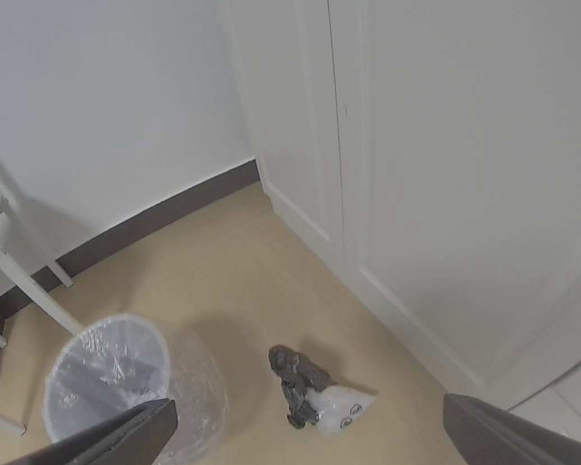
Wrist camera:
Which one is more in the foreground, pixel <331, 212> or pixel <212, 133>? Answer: Pixel <331, 212>, it seems.
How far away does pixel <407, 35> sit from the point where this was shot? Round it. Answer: It's roughly 23 cm from the lens.
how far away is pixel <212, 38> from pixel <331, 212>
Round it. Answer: It comes to 65 cm.
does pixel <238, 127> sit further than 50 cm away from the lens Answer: Yep
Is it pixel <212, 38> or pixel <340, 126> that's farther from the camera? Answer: Probably pixel <212, 38>.
